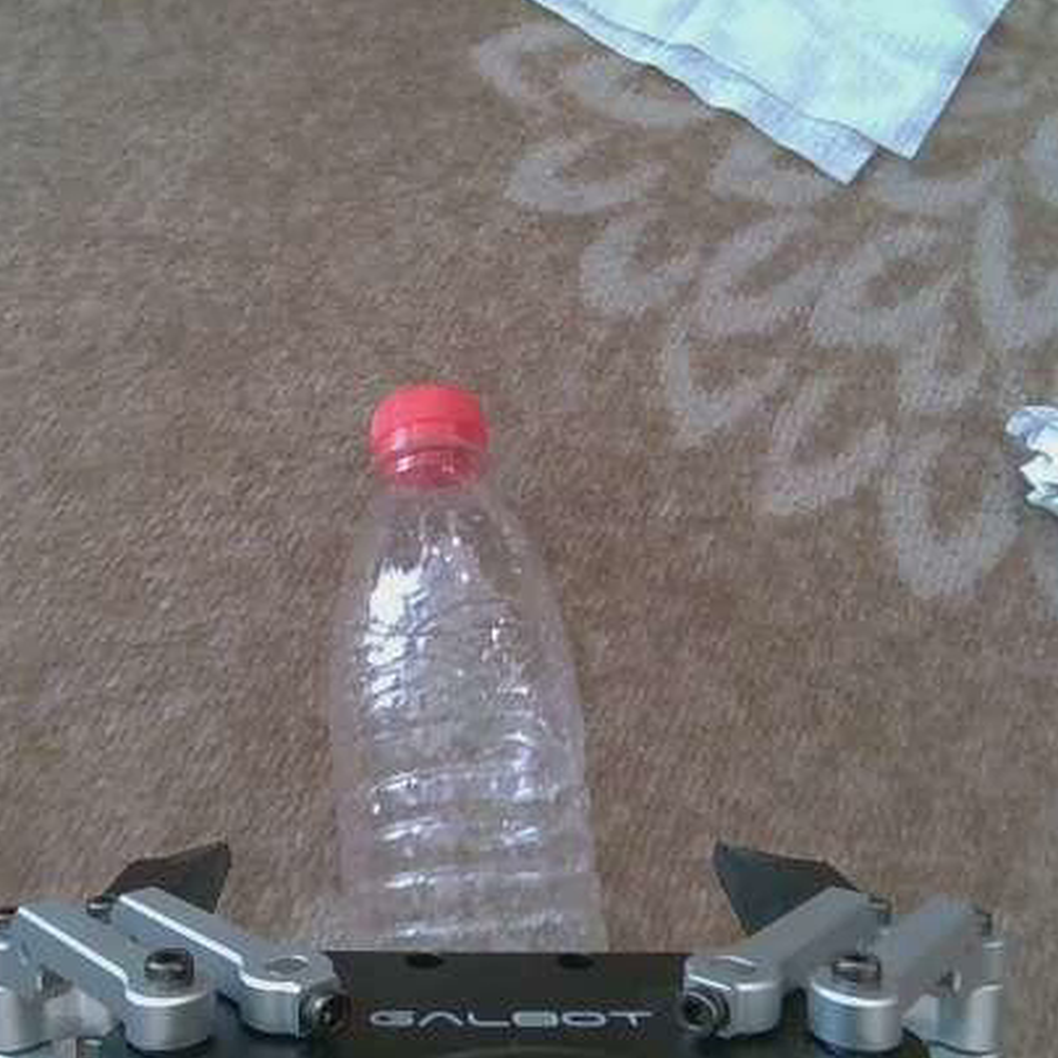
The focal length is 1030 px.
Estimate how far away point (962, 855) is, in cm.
28.3
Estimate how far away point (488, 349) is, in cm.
33.2
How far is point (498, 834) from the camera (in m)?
0.246
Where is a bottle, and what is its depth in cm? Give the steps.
Pixel: (456, 718)
Endpoints: (330, 682), (570, 662)
Span in pixels = sqrt((570 - 330)^2 + (682 - 662)^2) = 241 px
Real span: about 6.2 cm
Distance from the camera = focal length * real span / span in pixels = 1030 * 6.2 / 241 = 26.5 cm
